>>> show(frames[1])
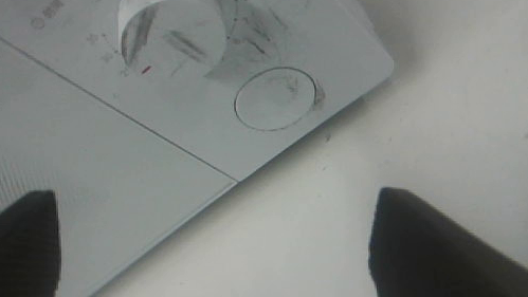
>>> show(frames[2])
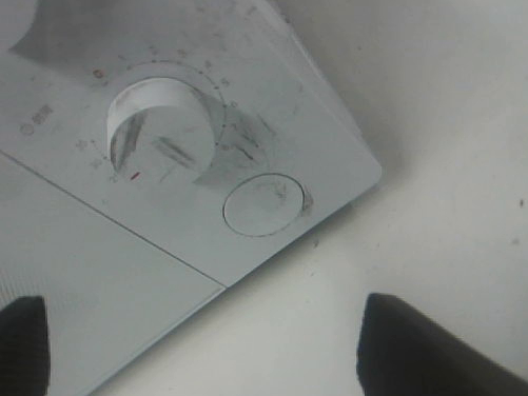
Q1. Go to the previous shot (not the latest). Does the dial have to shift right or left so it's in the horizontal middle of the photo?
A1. Right.

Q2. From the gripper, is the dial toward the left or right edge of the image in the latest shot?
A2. Left.

